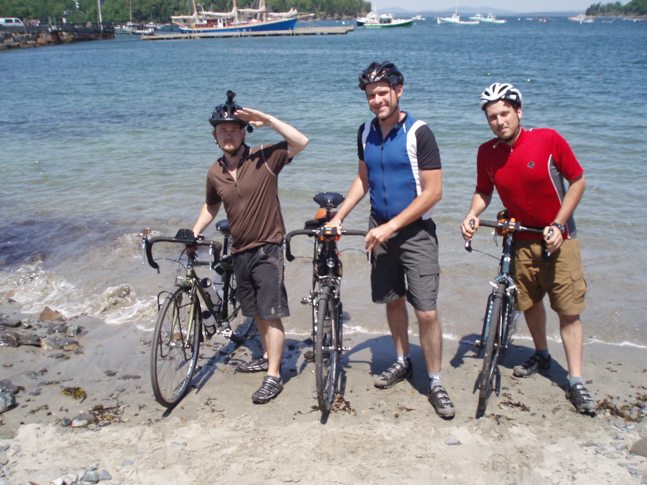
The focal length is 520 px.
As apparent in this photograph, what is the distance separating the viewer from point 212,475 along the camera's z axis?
3240 mm

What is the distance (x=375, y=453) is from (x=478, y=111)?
661 inches

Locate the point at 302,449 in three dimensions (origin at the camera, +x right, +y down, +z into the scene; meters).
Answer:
(-0.14, 1.39, 3.47)

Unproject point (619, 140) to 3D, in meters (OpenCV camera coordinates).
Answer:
(7.54, -2.61, 13.24)

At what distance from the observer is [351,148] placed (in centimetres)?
1378

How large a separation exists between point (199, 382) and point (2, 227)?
6236mm

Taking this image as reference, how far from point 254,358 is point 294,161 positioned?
871cm

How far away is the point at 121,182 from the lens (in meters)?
11.6

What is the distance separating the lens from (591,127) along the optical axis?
1499cm

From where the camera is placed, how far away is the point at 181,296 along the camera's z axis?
4.03 meters

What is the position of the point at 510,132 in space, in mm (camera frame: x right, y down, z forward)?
(1311, -771, 3646)

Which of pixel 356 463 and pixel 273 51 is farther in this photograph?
pixel 273 51

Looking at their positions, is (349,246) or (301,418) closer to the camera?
(301,418)

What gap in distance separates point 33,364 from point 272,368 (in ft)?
7.28

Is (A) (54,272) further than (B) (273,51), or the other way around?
(B) (273,51)

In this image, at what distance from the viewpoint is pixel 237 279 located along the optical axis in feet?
13.9

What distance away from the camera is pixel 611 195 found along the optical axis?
9.31 metres

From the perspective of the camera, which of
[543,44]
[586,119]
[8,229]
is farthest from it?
[543,44]

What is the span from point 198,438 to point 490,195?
285cm

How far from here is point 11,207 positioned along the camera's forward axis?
984 cm

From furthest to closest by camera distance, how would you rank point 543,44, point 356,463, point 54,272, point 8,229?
point 543,44 → point 8,229 → point 54,272 → point 356,463

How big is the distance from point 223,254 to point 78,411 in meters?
1.74

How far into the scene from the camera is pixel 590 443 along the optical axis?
11.4 feet
